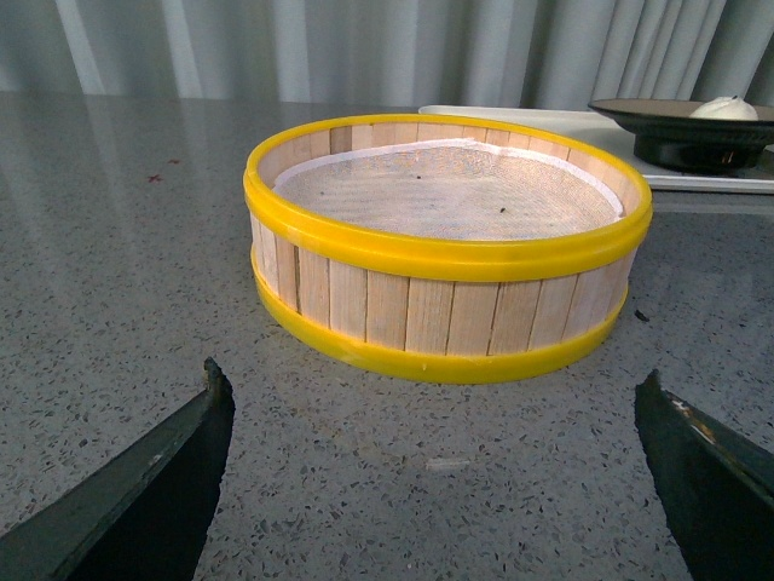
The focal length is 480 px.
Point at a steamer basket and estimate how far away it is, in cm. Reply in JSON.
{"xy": [413, 308], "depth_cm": 19.4}
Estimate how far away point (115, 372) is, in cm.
20.7
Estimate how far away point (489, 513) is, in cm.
15.8
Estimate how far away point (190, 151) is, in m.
0.476
